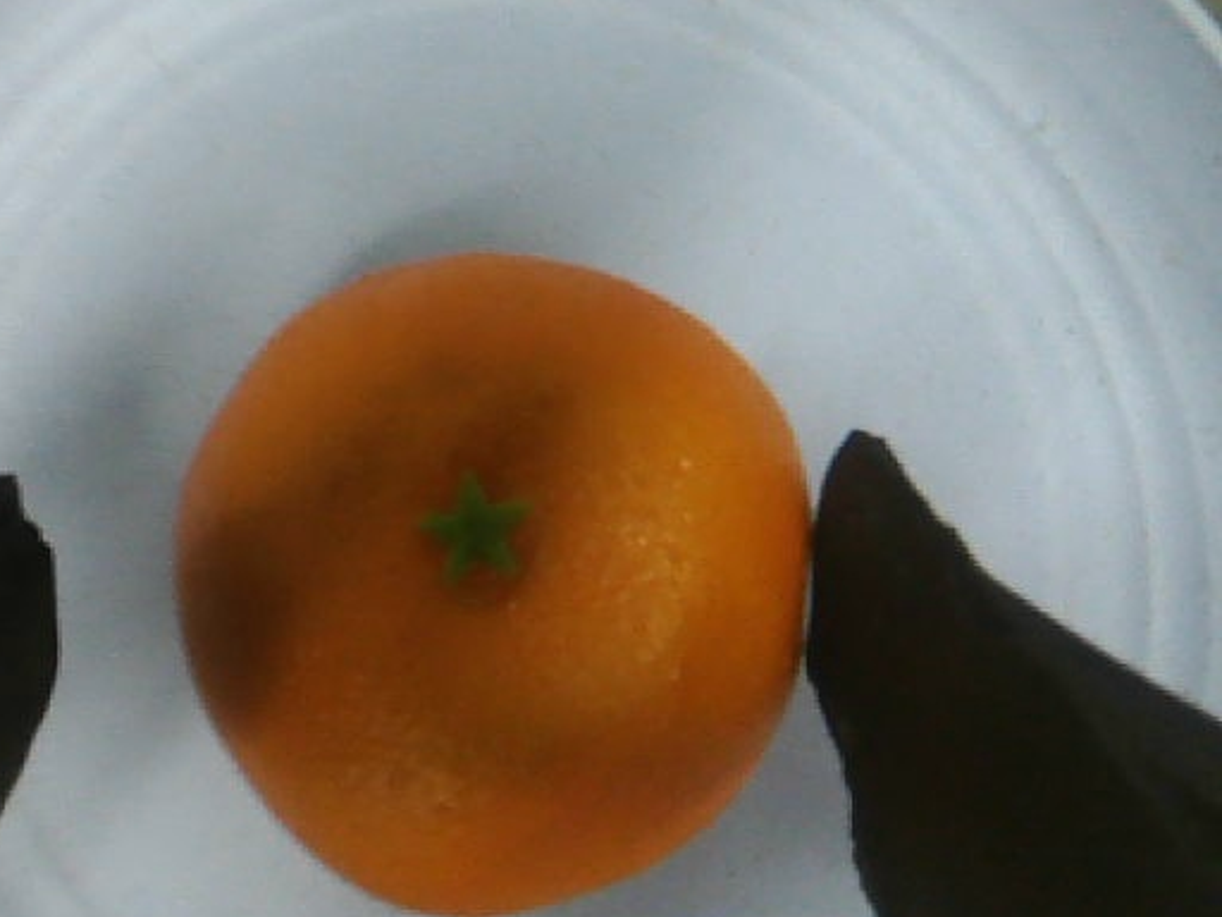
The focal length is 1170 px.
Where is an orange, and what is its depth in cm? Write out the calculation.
Pixel: (492, 526)
Opposite edges: (177, 567), (801, 604)
Size in the image = √((801 − 177)² + (604 − 567)²) = 625 px
Real size ≈ 6.5 cm
Depth = focal length × real size / size in the image = 1170 × 6.5 / 625 = 12.2 cm
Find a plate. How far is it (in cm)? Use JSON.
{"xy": [805, 65], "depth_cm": 18.0}
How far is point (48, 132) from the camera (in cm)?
17.5
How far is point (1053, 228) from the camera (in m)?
0.172
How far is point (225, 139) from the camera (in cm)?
18.1
